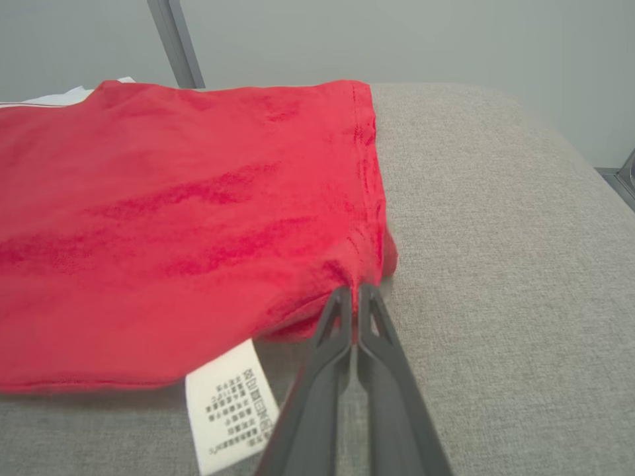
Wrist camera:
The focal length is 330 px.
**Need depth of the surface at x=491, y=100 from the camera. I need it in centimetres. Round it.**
Estimated at 35 centimetres.

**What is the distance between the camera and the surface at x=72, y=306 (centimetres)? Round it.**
It's about 16 centimetres away.

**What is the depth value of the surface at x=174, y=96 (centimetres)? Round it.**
That's 30 centimetres.

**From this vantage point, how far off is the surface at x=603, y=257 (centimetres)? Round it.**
Looks like 19 centimetres.

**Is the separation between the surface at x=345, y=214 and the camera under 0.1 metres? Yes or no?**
no

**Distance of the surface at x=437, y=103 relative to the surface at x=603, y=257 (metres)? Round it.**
They're about 0.22 metres apart.

